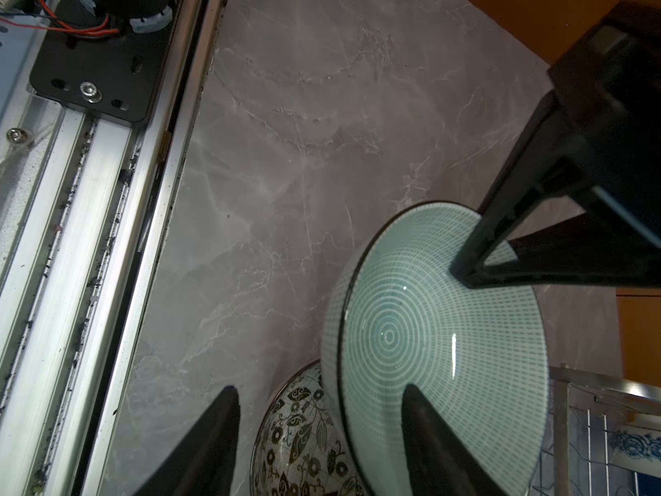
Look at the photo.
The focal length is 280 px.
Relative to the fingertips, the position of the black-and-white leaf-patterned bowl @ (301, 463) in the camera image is lower.
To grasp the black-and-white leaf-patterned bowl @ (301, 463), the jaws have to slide left.
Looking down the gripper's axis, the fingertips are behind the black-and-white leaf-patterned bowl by 6cm.
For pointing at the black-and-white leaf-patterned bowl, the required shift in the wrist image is down.
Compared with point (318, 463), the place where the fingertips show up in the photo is higher.
